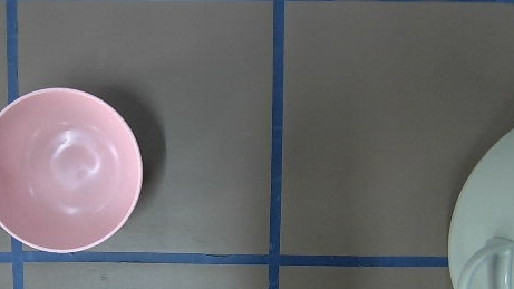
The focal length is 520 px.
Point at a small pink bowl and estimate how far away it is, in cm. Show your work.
Location: (58, 159)
Edge pixels: (60, 88), (60, 251)
Size in the image = 251 - 88 = 163 px
Actual size ≈ 13.3 cm
Depth = focal length × actual size / size in the image = 520 × 13.3 / 163 = 42.4 cm
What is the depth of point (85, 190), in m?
0.469
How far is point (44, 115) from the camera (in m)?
0.442
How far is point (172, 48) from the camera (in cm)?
46.6
